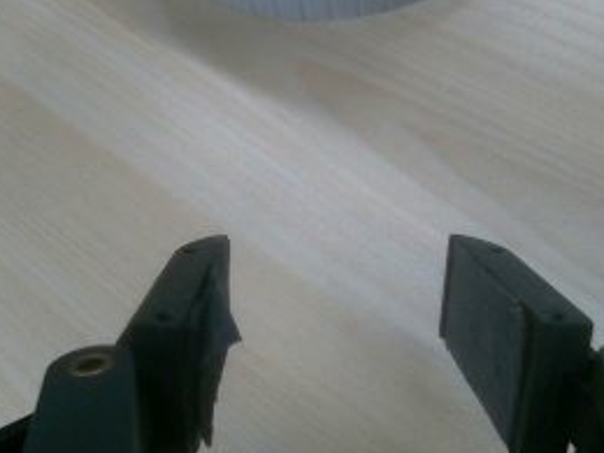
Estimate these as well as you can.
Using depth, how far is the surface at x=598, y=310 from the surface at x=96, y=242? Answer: 157 mm
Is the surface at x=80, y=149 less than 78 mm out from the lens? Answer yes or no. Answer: No
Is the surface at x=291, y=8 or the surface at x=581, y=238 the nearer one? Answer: The surface at x=581, y=238
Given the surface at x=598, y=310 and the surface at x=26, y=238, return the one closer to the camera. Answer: The surface at x=598, y=310
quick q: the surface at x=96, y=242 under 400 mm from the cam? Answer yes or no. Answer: Yes
